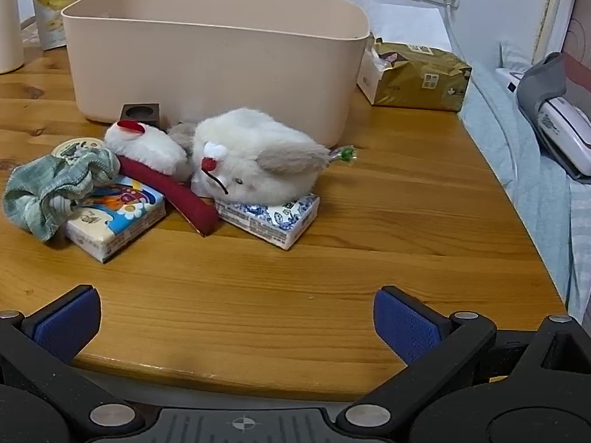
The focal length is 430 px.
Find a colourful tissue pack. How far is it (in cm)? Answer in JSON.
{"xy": [117, 217], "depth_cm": 28.1}
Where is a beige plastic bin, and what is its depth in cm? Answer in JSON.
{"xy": [212, 61], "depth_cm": 34.7}
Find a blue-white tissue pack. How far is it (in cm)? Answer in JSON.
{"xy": [270, 220], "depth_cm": 29.5}
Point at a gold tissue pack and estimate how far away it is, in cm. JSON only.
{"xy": [418, 75], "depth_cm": 47.7}
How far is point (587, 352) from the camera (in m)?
0.063
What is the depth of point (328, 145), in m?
0.393
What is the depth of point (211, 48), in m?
0.339
